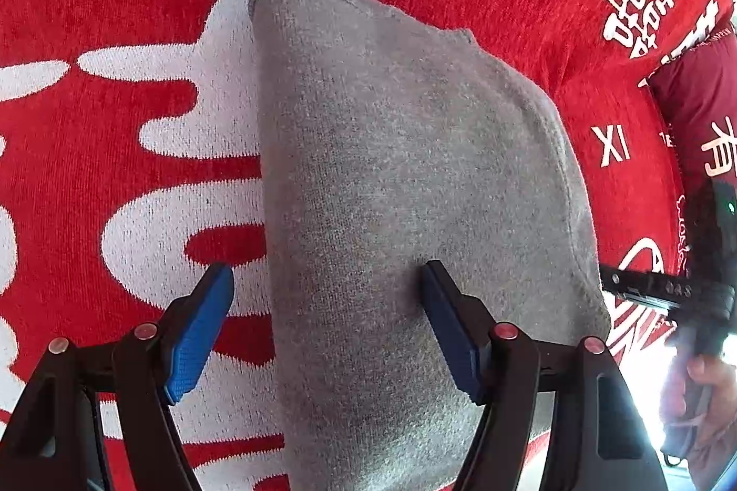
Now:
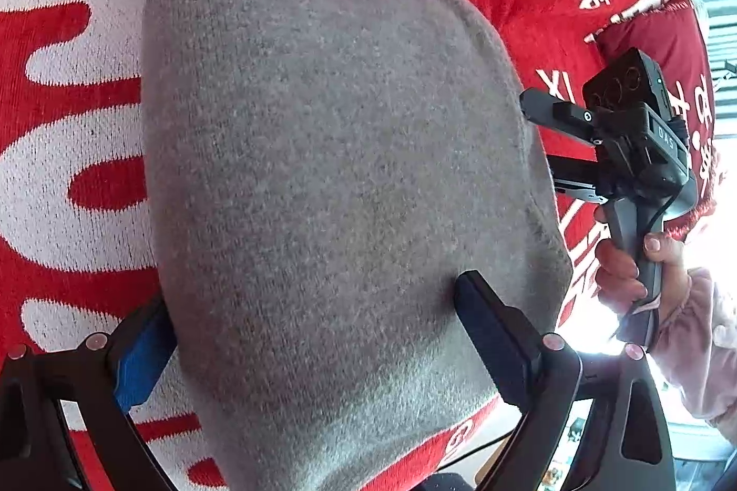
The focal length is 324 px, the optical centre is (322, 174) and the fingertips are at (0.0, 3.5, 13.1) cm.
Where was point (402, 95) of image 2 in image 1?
[464, 191]
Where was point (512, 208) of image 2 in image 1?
[557, 273]
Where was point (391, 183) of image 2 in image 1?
[451, 262]
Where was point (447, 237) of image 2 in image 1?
[497, 301]
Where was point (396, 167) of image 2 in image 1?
[456, 250]
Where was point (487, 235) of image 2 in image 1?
[534, 298]
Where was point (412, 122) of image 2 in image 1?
[472, 212]
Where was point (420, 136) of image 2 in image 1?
[479, 223]
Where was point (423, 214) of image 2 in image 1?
[477, 284]
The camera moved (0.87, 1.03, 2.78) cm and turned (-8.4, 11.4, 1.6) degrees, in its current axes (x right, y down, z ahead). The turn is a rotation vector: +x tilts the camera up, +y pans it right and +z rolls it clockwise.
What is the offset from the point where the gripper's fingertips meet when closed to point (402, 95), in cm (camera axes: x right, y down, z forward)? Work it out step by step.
Same point in image 1: (464, 191)
Lens distortion: too large to triangulate
Depth: about 12.8 cm
Right of the camera: about 3.3 cm
Down from the camera: about -3.2 cm
From the fingertips = (right, down, depth) - fingertips = (3.3, -3.2, 12.8) - (0.0, 3.5, 13.1) = (3.3, -6.7, -0.3) cm
Between the fingers? no
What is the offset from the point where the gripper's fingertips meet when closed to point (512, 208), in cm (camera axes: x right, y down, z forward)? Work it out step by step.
Same point in image 1: (557, 273)
Lens distortion: too large to triangulate
Depth: about 15.4 cm
Right of the camera: about 10.4 cm
Down from the camera: about 1.8 cm
From the fingertips = (right, down, depth) - fingertips = (10.4, 1.8, 15.4) - (0.0, 3.5, 13.1) = (10.4, -1.7, 2.3) cm
Between the fingers? no
